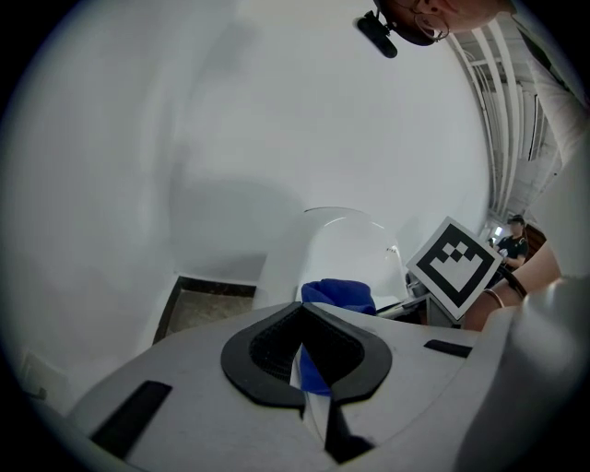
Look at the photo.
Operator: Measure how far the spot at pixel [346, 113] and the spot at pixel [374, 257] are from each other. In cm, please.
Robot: 52.9cm
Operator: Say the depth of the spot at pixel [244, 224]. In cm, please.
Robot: 51.7cm
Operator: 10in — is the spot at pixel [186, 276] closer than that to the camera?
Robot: no
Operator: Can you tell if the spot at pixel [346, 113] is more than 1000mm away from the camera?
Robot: no
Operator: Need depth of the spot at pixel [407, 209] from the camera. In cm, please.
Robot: 75.6cm
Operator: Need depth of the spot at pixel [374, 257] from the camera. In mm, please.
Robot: 349mm
